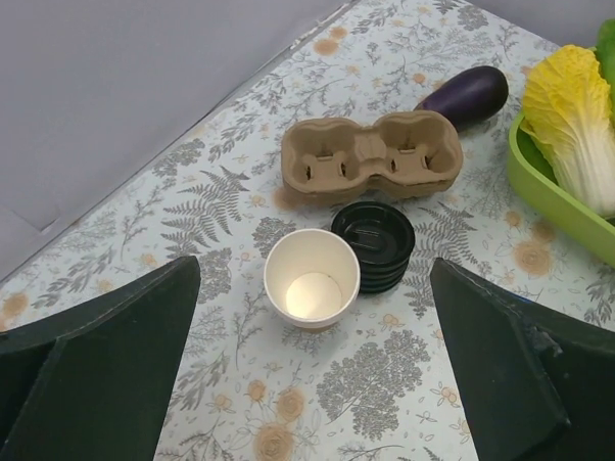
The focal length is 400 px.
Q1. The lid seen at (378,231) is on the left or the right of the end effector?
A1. Right

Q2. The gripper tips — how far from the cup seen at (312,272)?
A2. Approximately 30.0 cm

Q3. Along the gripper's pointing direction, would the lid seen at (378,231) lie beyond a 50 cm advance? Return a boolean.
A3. False

